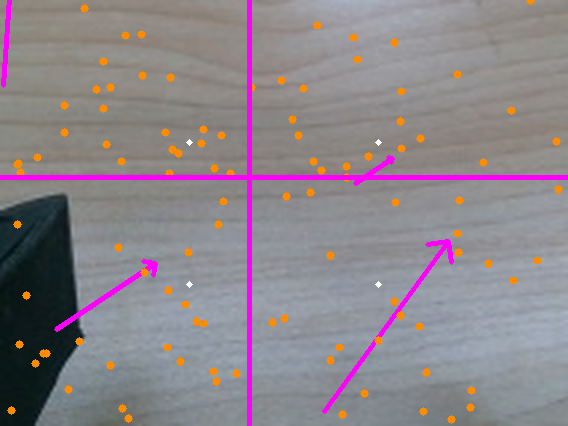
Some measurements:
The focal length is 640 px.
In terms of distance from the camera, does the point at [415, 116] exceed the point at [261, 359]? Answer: yes
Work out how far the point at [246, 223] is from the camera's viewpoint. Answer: 13.5 cm
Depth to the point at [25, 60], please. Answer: 15.4 cm
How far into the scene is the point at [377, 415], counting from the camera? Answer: 11.7 cm
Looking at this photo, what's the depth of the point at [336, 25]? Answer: 16.5 cm
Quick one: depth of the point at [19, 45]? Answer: 15.6 cm
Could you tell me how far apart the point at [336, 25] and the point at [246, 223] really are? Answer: 6.3 cm
